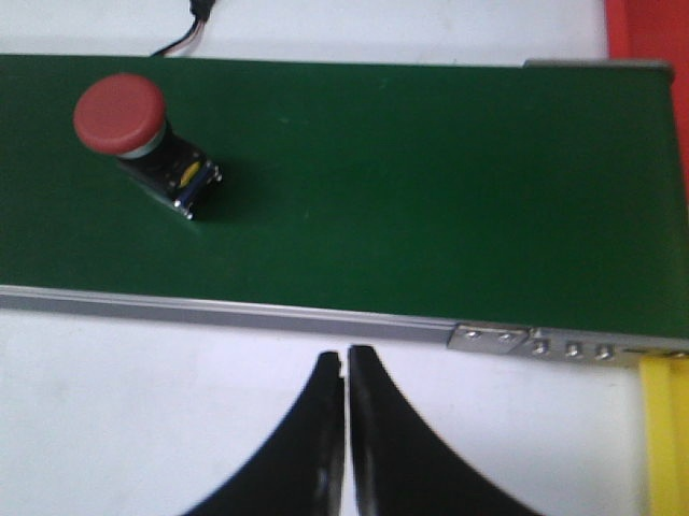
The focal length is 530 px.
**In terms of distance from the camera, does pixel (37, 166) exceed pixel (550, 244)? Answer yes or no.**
Yes.

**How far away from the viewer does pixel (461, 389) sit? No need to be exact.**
The depth is 12 inches.

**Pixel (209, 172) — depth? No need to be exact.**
Around 11 inches.

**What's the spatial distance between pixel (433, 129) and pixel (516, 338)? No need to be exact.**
Roughly 5 inches in a straight line.

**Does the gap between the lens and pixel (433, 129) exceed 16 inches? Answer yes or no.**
No.

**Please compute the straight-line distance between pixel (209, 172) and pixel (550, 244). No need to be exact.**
I'd say 7 inches.

